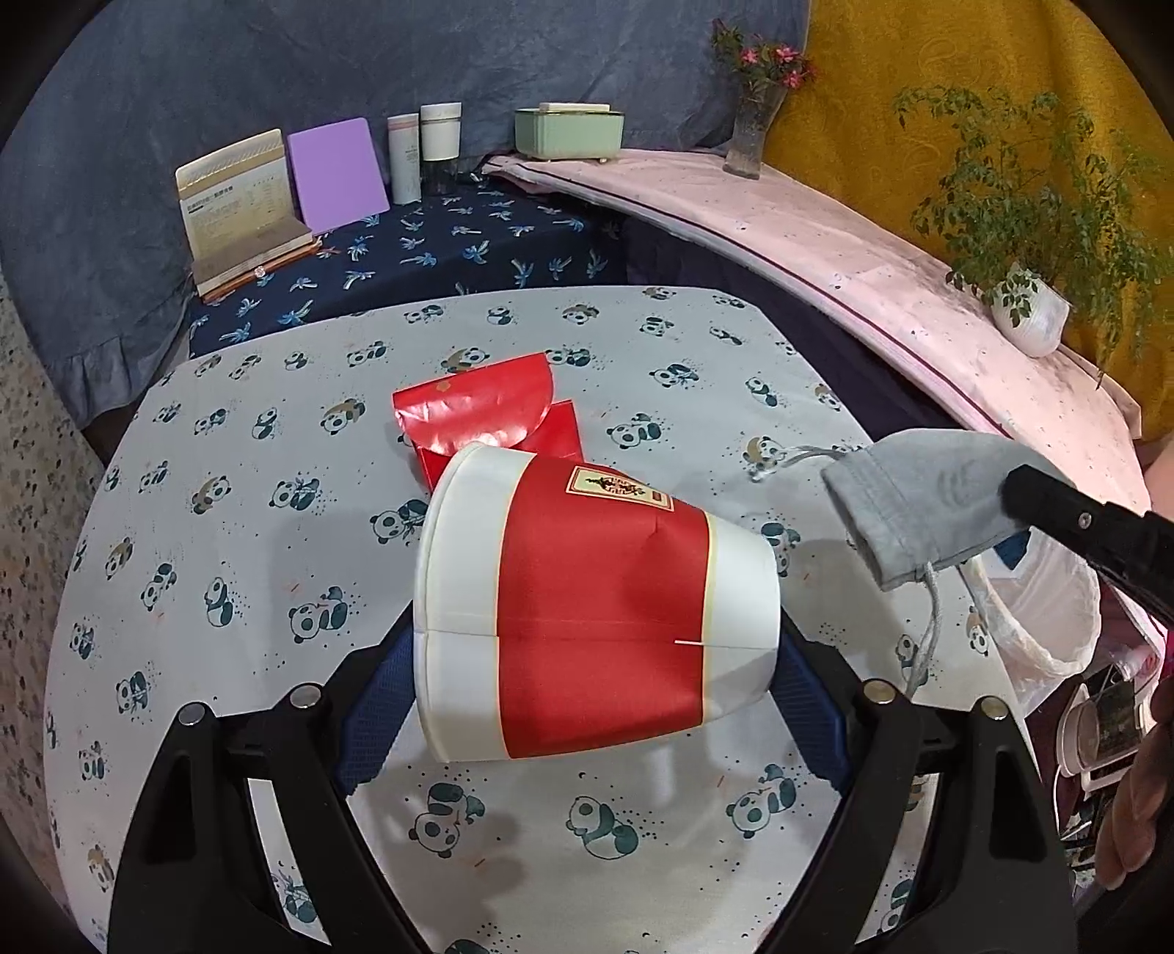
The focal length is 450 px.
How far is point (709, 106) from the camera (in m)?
0.870
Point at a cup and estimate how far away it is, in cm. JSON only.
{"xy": [595, 610], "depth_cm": 9.8}
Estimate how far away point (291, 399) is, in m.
0.295
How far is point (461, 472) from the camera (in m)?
0.111
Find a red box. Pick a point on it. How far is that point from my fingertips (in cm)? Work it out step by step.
Where the fingertips would meet: pixel (587, 594), depth ≈ 13.1 cm
Red box: pixel (483, 419), depth ≈ 23.2 cm
Forward = object depth − fingertip depth = 23.2 − 13.1 = 10.1 cm
Right of the fingertips ≈ -5.5 cm
Down from the fingertips ≈ -6.5 cm
Distance = √(forward² + right² + down²) = √(10.1² + (-5.5)² + (-6.5)²) = 13.2 cm
